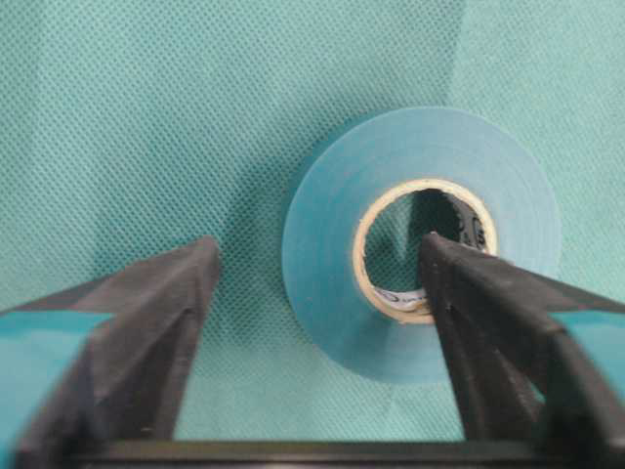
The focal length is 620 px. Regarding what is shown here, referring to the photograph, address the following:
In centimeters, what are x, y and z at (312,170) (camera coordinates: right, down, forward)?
(0.3, -1.4, 14.7)

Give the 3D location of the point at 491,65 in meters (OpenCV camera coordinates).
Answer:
(0.051, -0.044, 0.166)

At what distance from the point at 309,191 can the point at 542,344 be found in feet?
0.23

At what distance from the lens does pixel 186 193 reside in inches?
6.32

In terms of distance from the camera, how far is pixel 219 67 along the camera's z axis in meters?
0.16

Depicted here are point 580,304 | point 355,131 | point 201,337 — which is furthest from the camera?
point 201,337

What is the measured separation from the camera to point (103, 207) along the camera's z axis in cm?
15.9

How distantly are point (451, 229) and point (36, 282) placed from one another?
111mm

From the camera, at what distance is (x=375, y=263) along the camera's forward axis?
0.17m

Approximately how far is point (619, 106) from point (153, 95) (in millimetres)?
127

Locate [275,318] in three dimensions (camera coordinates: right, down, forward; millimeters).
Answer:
(-7, 24, 170)

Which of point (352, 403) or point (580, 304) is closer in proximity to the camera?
point (580, 304)

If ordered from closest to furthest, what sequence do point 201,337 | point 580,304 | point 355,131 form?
point 580,304 → point 355,131 → point 201,337

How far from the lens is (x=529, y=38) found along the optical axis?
0.544 feet

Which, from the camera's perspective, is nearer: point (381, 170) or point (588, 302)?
point (588, 302)

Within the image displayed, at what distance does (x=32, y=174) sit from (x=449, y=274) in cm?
10.4

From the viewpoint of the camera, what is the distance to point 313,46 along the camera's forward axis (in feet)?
0.52

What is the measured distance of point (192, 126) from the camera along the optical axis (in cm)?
15.8

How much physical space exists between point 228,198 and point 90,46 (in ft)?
0.16

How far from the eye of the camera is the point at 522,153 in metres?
0.15

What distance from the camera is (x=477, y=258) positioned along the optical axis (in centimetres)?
13.9

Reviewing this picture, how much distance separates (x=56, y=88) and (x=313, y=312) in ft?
0.28

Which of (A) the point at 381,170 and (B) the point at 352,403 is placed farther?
(B) the point at 352,403
